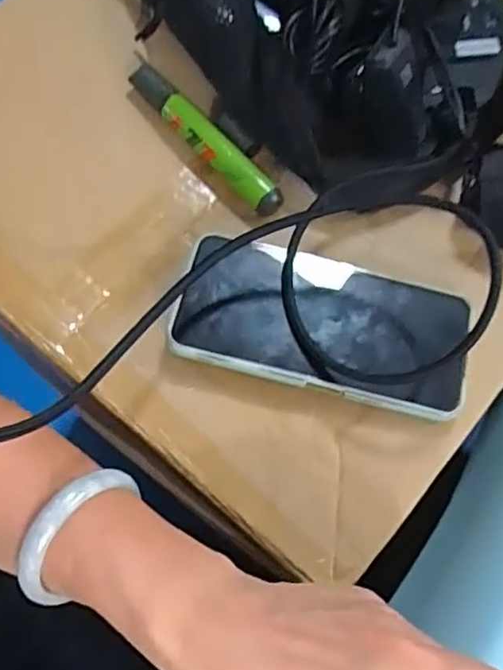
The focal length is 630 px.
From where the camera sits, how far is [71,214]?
0.389 m

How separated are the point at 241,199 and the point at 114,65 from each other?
126mm

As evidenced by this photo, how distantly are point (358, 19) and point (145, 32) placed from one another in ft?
0.483

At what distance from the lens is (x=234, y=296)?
35.2 cm

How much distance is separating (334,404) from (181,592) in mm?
134

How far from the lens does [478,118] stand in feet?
1.286

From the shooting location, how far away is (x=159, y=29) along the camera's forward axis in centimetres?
42.4

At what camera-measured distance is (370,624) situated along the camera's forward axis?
24.4cm

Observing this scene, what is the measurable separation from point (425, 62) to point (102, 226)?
220 mm

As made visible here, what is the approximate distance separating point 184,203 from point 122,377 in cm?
12.3

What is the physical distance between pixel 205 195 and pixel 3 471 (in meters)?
0.204

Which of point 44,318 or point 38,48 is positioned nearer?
point 44,318

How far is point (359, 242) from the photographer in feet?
1.272

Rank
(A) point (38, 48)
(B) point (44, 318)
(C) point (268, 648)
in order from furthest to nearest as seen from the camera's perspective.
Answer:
(A) point (38, 48) > (B) point (44, 318) > (C) point (268, 648)

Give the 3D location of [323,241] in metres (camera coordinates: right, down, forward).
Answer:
(0.044, -0.057, 0.389)

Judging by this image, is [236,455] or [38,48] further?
[38,48]

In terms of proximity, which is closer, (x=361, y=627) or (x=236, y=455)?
(x=361, y=627)

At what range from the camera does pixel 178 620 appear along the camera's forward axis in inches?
9.67

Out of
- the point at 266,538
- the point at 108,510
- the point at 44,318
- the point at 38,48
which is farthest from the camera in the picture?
the point at 38,48

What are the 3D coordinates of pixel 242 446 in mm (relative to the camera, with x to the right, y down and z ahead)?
(-5, 60, 338)

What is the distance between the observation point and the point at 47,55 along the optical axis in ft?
1.353

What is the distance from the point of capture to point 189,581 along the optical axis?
0.258m

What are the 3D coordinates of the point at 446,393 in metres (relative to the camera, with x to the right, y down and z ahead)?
(0.102, 0.031, 0.328)
